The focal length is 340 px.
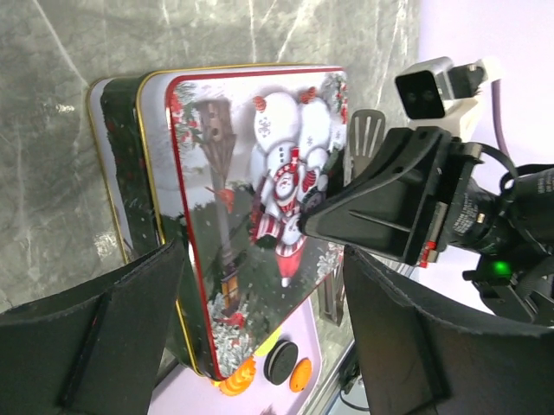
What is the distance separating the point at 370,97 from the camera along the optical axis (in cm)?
42.8

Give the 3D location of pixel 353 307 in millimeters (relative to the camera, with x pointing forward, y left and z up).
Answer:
(130, -30, -38)

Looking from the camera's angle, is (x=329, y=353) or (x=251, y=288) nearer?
(x=251, y=288)

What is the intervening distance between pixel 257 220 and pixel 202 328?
65 millimetres

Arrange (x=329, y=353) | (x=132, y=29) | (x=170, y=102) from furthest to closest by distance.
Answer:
(x=329, y=353) → (x=132, y=29) → (x=170, y=102)

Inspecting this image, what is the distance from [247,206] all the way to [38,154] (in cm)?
10.3

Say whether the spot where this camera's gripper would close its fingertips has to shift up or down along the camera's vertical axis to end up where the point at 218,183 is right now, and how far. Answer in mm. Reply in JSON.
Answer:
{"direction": "up", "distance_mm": 30}

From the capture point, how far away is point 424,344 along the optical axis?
0.226ft

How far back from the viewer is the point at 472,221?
258 millimetres

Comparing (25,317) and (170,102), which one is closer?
(25,317)

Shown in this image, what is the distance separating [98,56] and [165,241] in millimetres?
102

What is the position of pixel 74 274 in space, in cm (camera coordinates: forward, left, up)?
(18.4, 11.0, -3.6)

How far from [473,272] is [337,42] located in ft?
0.853

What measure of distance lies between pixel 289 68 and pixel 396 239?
0.141m

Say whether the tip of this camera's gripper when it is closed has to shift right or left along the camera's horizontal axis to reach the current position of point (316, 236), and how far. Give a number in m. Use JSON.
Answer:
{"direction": "right", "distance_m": 0.034}

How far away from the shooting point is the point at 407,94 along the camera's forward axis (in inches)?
10.98

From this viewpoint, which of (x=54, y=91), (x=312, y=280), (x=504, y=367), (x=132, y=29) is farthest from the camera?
(x=312, y=280)

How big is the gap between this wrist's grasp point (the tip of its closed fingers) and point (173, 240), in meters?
0.038

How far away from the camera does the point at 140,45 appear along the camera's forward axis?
0.187m

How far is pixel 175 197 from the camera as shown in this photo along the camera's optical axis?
0.149 m

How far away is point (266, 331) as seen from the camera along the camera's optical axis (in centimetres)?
22.1

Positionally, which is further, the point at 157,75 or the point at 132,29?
the point at 132,29

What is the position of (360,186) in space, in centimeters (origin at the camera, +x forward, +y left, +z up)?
(23.8, -6.0, 1.6)

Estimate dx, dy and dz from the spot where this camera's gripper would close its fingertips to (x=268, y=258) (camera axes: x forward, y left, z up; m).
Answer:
(0.060, -0.002, -0.013)

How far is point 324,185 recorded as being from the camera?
0.818 feet

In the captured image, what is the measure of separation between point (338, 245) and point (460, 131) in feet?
0.423

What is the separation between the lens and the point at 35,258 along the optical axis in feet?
0.549
